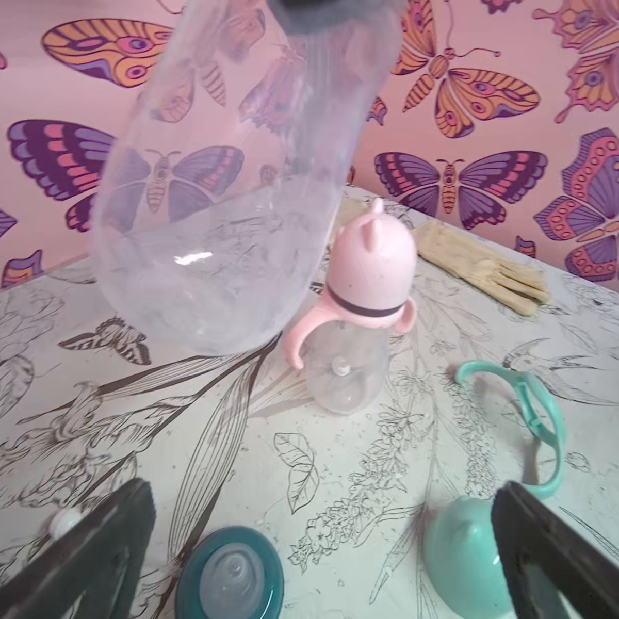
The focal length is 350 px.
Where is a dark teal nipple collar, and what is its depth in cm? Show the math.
Position in the image: (229, 575)
Opposite edges: (181, 572), (283, 572)
Size in the image = 283 - 181 = 102 px
Physical size ~ 6.4 cm
Depth = focal length * physical size / size in the image = 350 * 6.4 / 102 = 22.0 cm
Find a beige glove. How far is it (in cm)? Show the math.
Position in the image: (483, 262)
Opposite edges: (416, 227), (546, 302)
Size in the image = sqrt((546 - 416)**2 + (302 - 227)**2) = 150 px
Physical size ~ 24.6 cm
Depth = focal length * physical size / size in the image = 350 * 24.6 / 150 = 57.4 cm
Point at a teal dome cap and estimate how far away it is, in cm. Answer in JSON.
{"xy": [457, 556], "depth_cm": 23.2}
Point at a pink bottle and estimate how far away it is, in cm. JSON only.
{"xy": [360, 300], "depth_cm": 25.6}
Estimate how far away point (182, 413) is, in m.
0.320
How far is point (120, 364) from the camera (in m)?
0.349
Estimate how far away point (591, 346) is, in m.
0.475
